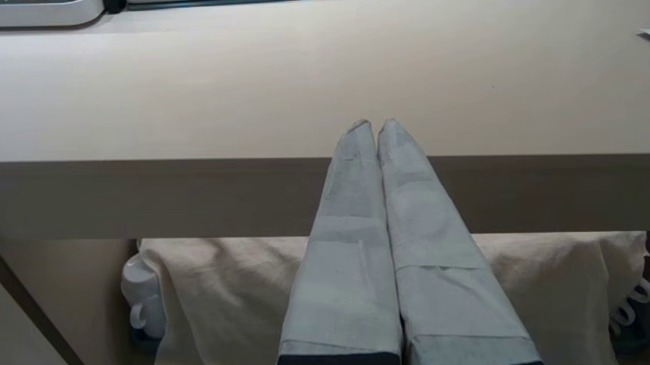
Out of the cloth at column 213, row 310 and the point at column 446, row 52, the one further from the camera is the cloth at column 213, row 310.
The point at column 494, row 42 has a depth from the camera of 49.3 cm.
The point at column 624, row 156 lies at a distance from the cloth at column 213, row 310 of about 55.4 cm.
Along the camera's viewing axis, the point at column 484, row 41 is 49.3 cm out.
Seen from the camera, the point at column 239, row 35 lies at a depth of 51.8 cm.
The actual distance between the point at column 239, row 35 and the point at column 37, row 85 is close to 19.8 cm.
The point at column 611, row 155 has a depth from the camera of 36.6 cm.
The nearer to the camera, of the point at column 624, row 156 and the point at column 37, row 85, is the point at column 624, row 156.
